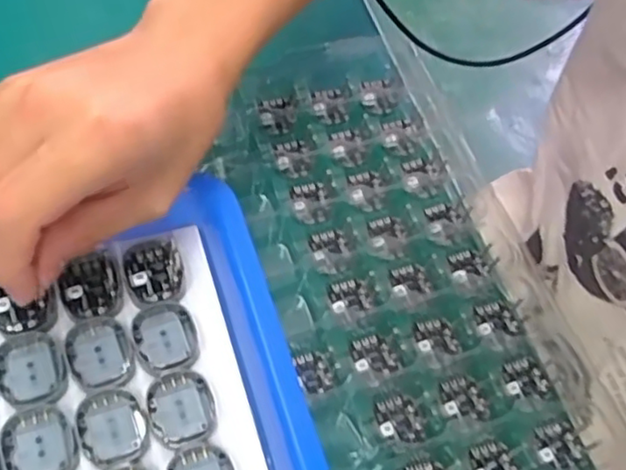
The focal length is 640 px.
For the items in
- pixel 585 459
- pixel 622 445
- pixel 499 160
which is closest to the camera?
pixel 585 459

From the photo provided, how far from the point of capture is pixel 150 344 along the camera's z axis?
0.834 feet

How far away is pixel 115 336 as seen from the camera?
0.833 feet

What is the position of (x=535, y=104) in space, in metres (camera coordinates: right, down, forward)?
(0.444, -0.260, 1.304)

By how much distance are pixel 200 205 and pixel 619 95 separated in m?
0.210

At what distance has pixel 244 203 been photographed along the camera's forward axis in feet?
1.092

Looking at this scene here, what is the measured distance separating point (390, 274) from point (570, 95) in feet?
0.433

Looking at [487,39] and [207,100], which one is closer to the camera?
[207,100]

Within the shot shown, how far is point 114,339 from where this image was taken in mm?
253

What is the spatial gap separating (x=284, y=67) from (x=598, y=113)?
0.166m

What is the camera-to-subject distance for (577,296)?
357mm

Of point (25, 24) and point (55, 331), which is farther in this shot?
point (25, 24)

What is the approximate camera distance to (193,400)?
0.245m

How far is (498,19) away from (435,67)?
18.7 cm

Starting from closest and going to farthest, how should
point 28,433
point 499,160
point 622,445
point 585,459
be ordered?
1. point 28,433
2. point 585,459
3. point 622,445
4. point 499,160

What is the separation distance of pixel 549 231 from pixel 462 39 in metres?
1.113

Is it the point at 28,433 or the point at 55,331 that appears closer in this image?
the point at 28,433

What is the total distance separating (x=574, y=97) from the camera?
334 millimetres

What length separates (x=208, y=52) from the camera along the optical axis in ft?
0.813

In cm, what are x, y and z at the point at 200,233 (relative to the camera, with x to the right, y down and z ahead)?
(-5.2, -0.1, 29.0)

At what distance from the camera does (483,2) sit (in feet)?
4.513

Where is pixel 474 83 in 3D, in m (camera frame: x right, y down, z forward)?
(0.339, -0.318, 1.367)

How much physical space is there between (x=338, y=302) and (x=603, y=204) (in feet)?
0.478
